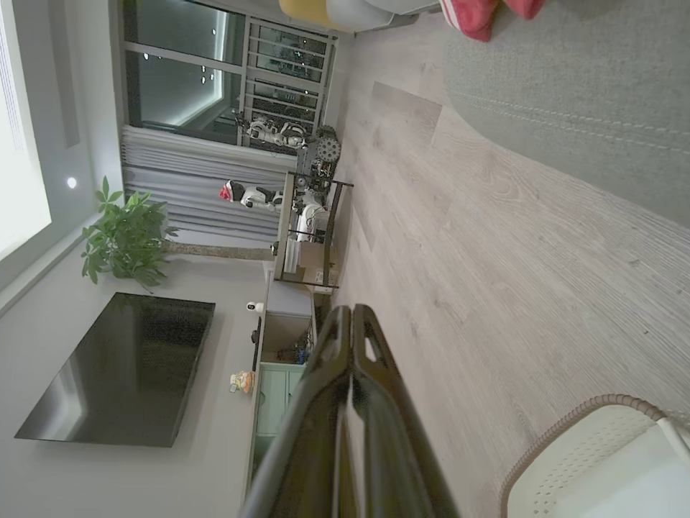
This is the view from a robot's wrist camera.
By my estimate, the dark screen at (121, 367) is 7.1 feet from the camera.
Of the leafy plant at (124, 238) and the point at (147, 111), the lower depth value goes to the leafy plant at (124, 238).
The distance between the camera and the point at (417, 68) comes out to 5.0 feet.
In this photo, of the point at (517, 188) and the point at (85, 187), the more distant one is the point at (85, 187).
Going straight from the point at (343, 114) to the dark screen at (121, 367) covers 8.7 feet.
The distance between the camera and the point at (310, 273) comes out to 8.5 feet.
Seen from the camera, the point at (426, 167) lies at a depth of 4.2 feet.
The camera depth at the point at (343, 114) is 10.9 feet.
